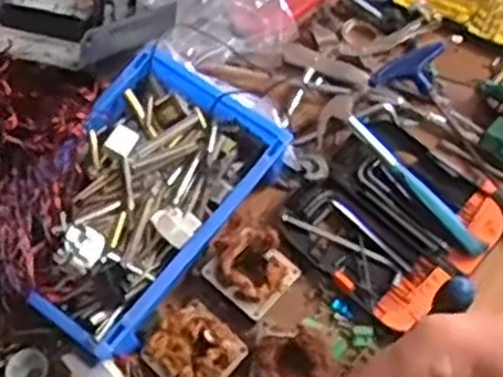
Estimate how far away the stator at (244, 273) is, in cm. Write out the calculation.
Edge pixels: (217, 236), (282, 295)
Real span ≈ 9.8 cm
Span in pixels = √((282 − 217)² + (295 − 236)²) = 88 px
Focal length ≈ 760 px
Depth = focal length × real span / span in pixels = 760 × 9.8 / 88 = 84.6 cm
